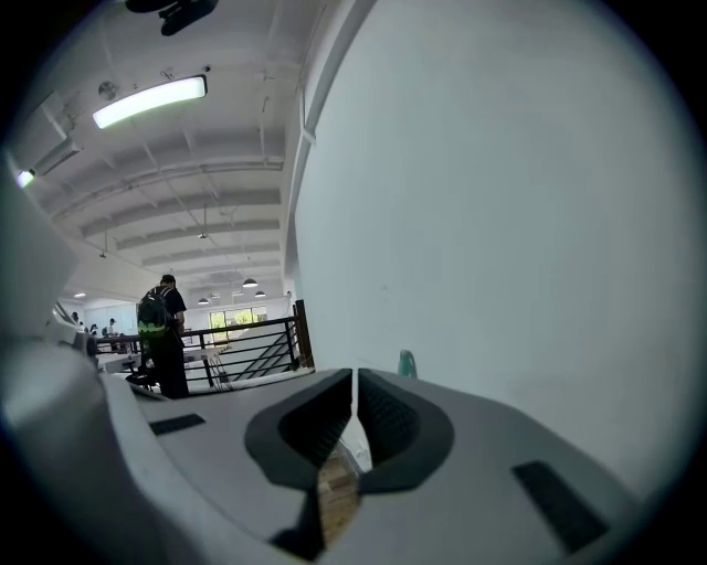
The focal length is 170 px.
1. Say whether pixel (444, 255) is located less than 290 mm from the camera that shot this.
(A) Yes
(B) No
A
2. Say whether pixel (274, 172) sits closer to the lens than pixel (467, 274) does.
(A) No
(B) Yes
A
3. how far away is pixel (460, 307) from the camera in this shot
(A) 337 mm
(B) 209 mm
B
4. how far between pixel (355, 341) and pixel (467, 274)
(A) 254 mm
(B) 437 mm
B
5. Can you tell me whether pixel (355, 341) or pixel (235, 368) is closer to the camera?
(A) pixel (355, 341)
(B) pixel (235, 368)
A
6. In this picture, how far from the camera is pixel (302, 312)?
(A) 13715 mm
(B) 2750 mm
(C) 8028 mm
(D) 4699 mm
B
